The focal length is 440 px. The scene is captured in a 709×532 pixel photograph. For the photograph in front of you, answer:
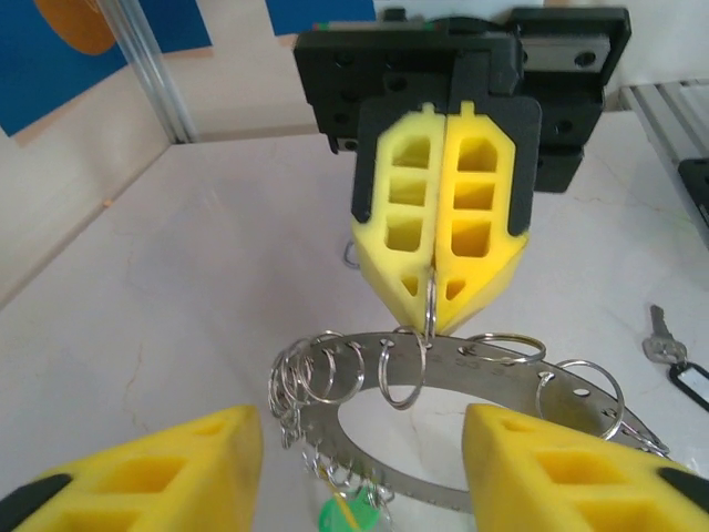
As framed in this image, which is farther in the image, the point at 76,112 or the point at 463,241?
the point at 76,112

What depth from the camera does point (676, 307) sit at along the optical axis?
0.33 m

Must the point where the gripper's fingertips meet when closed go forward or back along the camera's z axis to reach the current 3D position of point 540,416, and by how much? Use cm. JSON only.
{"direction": "forward", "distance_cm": 2.9}

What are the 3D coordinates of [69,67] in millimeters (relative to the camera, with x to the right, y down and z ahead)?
(-403, -279, 607)

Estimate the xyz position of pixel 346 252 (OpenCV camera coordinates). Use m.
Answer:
(-0.009, -0.014, 0.449)

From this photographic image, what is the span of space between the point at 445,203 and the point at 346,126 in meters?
0.07

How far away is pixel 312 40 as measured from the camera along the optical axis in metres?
0.14

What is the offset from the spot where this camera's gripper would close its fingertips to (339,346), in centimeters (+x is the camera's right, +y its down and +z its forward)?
(-0.6, -1.0, 3.9)

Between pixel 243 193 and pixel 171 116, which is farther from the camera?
pixel 171 116

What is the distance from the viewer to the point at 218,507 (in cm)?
6.9

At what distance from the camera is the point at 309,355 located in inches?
5.42

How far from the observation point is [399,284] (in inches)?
4.82

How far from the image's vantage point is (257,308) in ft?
1.35

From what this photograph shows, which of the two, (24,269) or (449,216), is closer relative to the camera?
(449,216)

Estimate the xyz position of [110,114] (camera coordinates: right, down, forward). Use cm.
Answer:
(-38.2, -23.5, 67.2)

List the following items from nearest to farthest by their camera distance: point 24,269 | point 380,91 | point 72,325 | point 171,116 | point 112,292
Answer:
point 380,91
point 72,325
point 112,292
point 24,269
point 171,116

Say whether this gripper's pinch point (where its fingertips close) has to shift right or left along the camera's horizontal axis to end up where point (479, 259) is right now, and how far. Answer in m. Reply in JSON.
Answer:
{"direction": "right", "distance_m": 0.032}

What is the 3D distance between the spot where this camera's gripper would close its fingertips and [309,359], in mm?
47

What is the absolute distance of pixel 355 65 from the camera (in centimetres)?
13.9

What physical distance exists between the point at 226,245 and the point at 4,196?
28.9 cm

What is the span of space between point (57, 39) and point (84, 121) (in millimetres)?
107

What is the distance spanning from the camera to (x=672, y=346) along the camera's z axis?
303mm

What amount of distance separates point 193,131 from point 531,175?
80.2 cm

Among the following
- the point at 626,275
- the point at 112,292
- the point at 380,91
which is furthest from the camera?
the point at 112,292

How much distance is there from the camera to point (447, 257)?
0.12 m

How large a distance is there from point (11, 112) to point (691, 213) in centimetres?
76.1

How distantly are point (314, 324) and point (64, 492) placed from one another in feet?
1.06
